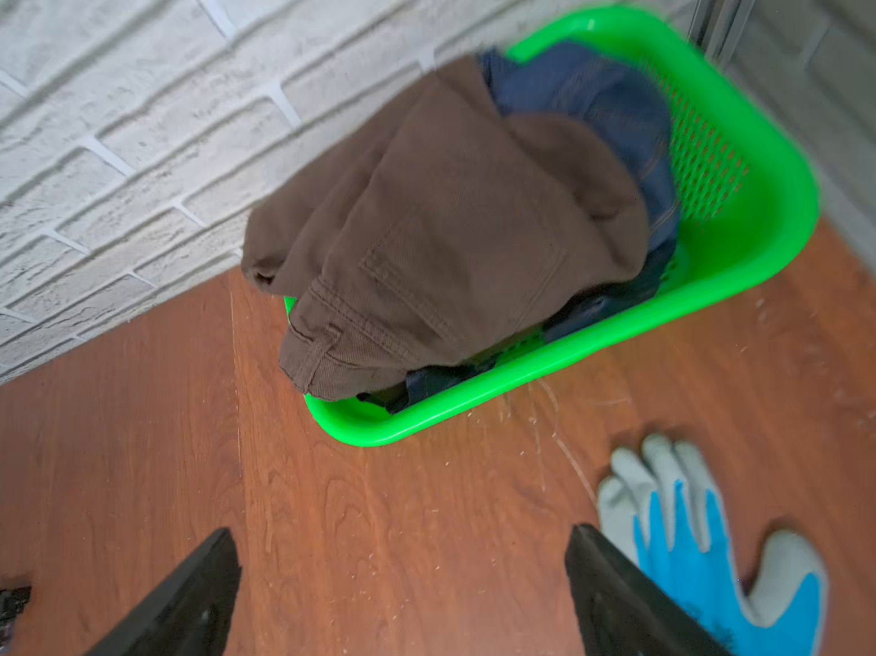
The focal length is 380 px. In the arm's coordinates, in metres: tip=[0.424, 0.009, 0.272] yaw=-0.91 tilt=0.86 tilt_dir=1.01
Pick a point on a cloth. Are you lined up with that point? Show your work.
Cloth: at (432, 238)
Spot straight below the gripper: (523, 499)
Offset right in the image ≈ -0.031 m
Offset up in the image ≈ 0.160 m
Image right, in the arm's axes = (cos(yaw), sin(yaw)) = (cos(-0.91), sin(-0.91)) = (0.614, -0.790)
Image up, in the arm's axes = (-sin(yaw), cos(yaw)) = (0.790, 0.614)
Move = offset right · image right + offset up · image up = -0.031 · (0.614, -0.790) + 0.160 · (0.790, 0.614) = (0.107, 0.123) m
New position = tip + move = (0.424, 0.009) + (0.107, 0.123) = (0.531, 0.132) m
Distance to move = √(0.107² + 0.123²) = 0.163 m
Lined up (within 0.02 m)? 0.163 ≥ 0.02, so no
